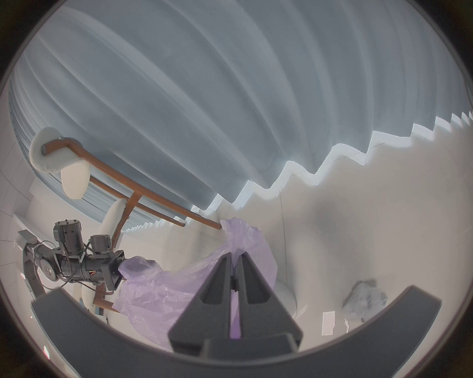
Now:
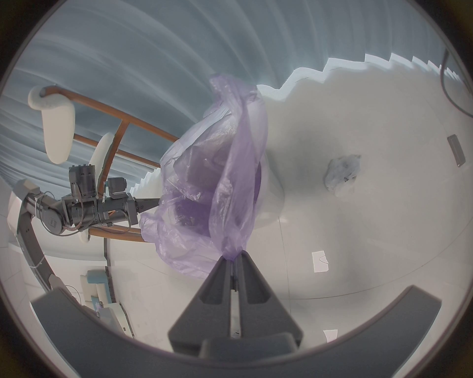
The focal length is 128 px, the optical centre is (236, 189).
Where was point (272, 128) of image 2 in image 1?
[300, 226]
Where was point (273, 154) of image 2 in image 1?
[295, 261]
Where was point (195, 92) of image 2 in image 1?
[217, 165]
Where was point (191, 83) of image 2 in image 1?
[213, 155]
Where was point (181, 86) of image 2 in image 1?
[202, 158]
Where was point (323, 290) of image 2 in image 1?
out of view
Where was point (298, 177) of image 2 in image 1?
[316, 295]
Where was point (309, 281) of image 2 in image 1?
out of view
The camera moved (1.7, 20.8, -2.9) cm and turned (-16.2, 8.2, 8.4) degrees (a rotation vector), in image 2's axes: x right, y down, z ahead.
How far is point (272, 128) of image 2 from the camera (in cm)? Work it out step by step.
In image 1: (300, 226)
Lens distortion: too large to triangulate
Estimated depth ~ 44.7 cm
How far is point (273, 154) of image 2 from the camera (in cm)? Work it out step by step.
In image 1: (295, 261)
Lens distortion: too large to triangulate
Estimated depth ~ 43.1 cm
